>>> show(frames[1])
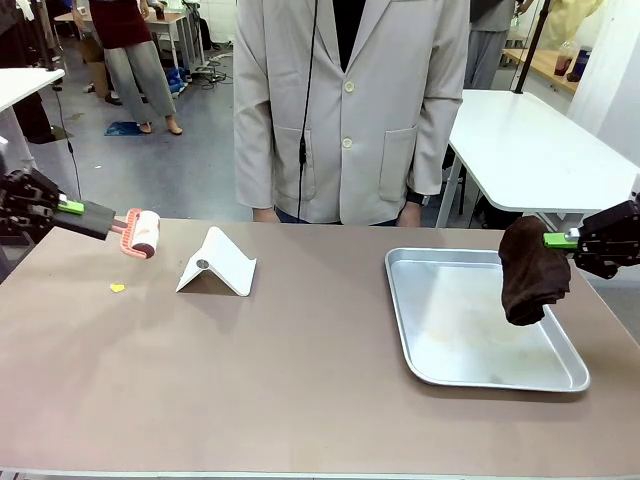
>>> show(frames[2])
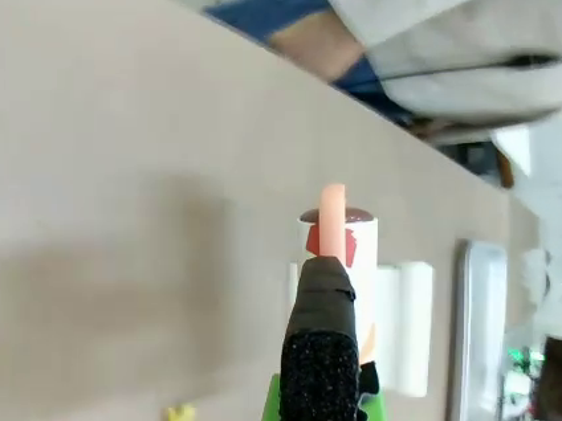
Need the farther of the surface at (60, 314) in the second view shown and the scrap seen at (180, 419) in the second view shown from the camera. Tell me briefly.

The scrap seen at (180, 419) in the second view shown is farther.

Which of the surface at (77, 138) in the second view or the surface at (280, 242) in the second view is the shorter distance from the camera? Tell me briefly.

The nearer one is the surface at (77, 138) in the second view.

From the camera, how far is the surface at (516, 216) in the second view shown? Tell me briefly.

2.250 metres, roughly.

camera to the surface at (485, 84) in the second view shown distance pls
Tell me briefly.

About 0.542 metres from the camera.

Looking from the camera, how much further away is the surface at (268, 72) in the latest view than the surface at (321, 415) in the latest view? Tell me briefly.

0.251 metres.

